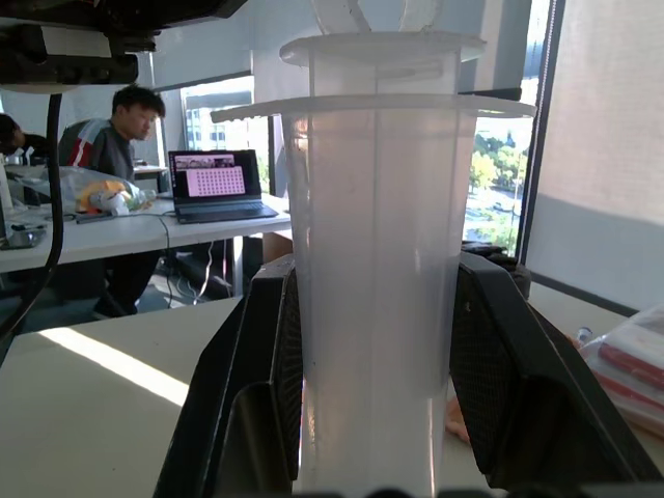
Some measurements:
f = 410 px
how about pixel (442, 257), is it farther than 50 mm from the camera
Yes or no?
Yes

Is pixel (374, 68) at a shallower depth than pixel (81, 38)? Yes or no?
Yes

Find the distance between pixel (442, 257) and pixel (354, 446).
Approx. 49 mm

Give the depth of pixel (520, 334) relative to the camera.
Approx. 63 mm

Estimate the distance between the camera and pixel (354, 446).
Approx. 93 mm

How far from the camera would you say pixel (370, 224) is?
Approx. 74 mm

Tell me how far into the scene pixel (326, 268) sits, measured from the camera.
Approx. 80 mm

